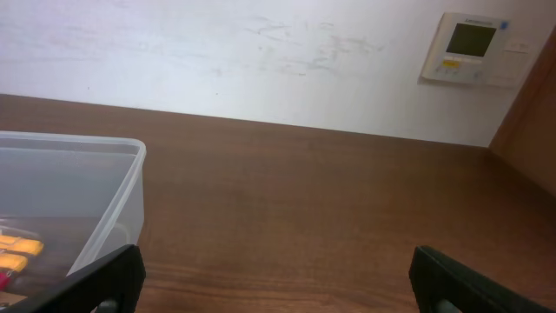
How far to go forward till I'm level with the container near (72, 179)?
18.4 centimeters
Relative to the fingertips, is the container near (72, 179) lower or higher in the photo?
higher
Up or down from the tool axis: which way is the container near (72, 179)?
down
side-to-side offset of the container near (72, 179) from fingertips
left: 21.5 centimeters
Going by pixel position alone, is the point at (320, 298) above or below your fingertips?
below
